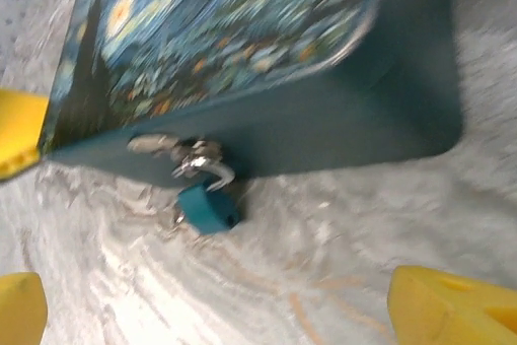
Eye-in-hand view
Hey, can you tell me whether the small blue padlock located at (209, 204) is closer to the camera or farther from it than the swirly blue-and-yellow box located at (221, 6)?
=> farther
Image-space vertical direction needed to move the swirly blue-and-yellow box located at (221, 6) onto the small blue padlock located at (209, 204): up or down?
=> down
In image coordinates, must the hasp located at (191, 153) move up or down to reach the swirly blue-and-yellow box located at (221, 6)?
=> up
